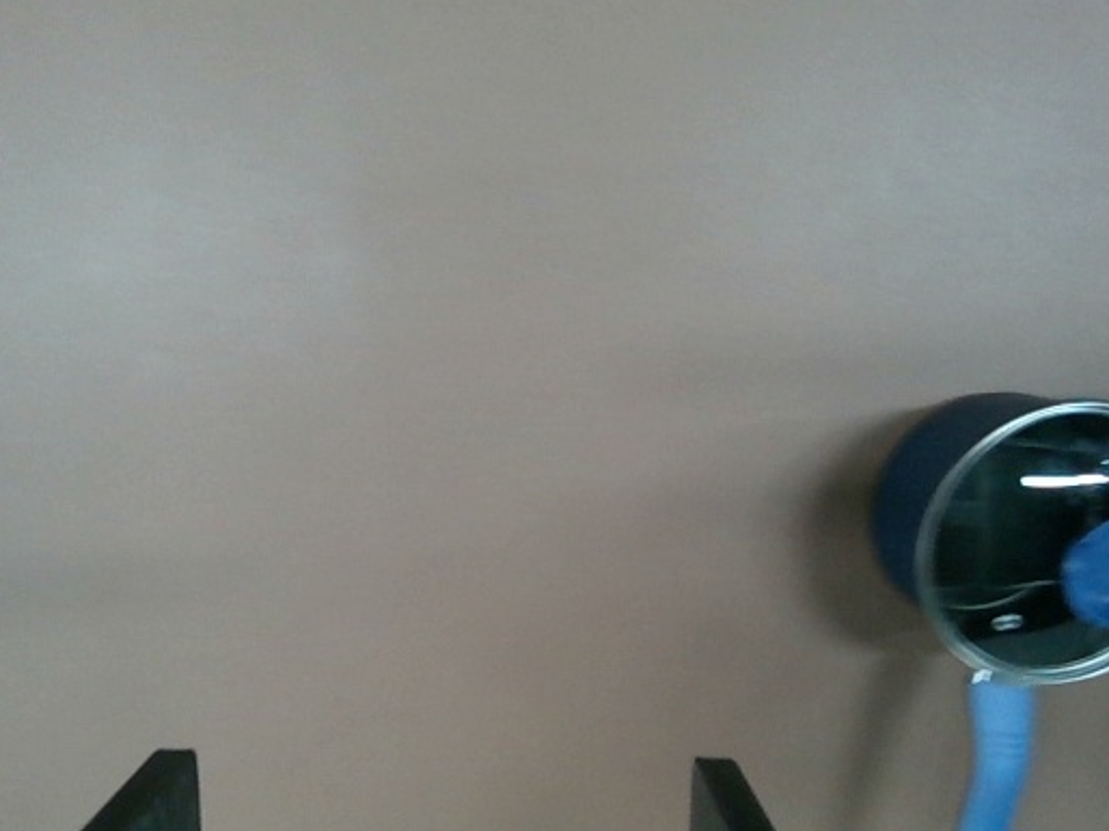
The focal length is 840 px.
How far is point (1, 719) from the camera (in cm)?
60.0
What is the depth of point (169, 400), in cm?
54.7
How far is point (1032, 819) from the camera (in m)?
0.623
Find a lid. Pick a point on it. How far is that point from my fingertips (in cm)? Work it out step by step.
Where the fingertips would meet: pixel (446, 804), depth ≈ 16.4 cm
Lid: pixel (1049, 534), depth ≈ 53.6 cm
Forward = object depth - fingertip depth = 53.6 - 16.4 = 37.2 cm
Right of the fingertips ≈ 36.7 cm
Down from the fingertips ≈ -3.3 cm
Straight-line distance = sqrt(forward^2 + right^2 + down^2) = sqrt(37.2^2 + 36.7^2 + (-3.3)^2) = 52.4 cm
